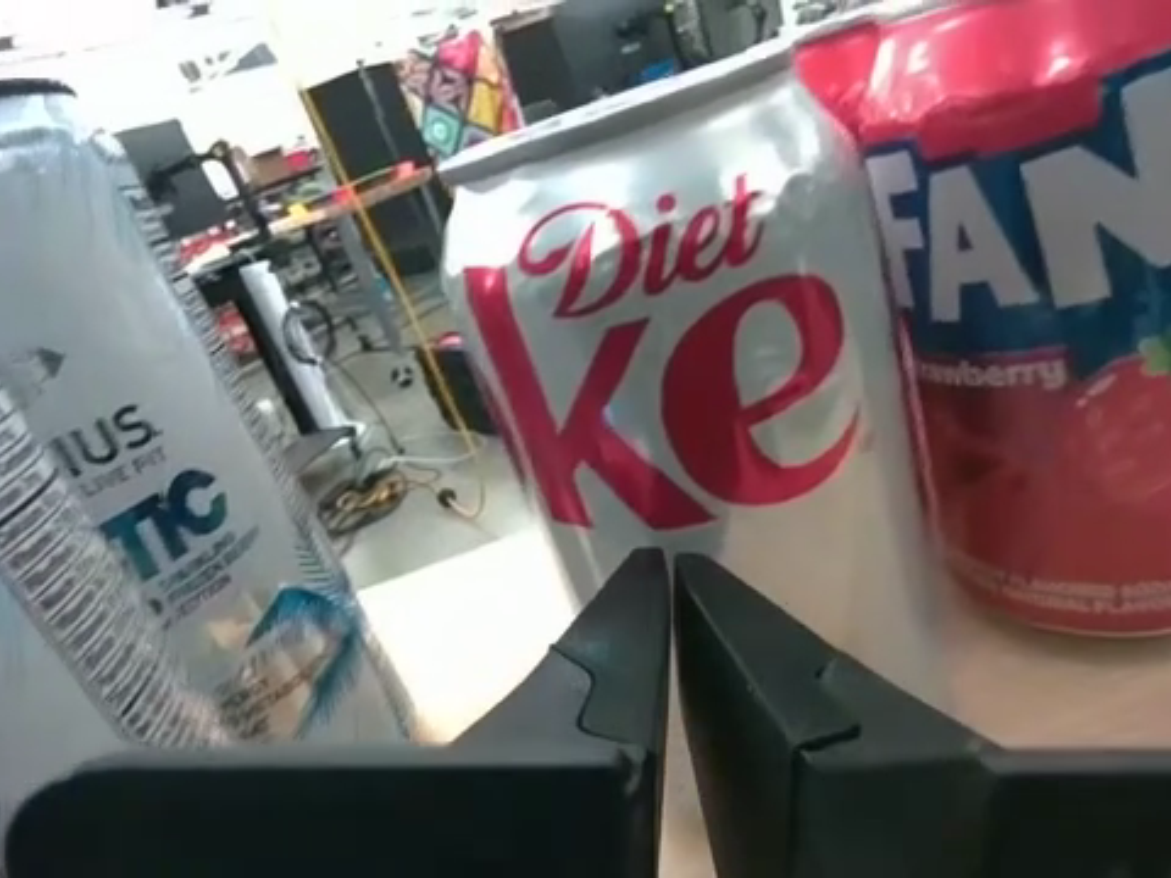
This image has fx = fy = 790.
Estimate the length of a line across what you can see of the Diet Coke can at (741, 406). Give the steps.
Physical span ~ 5.6 cm
Opposite edges: (528, 478), (893, 356)
Span in the image = sqrt((893 - 528)**2 + (478 - 356)**2) = 385 px
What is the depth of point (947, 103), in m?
0.119
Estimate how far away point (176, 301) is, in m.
0.144
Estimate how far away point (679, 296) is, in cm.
9.6
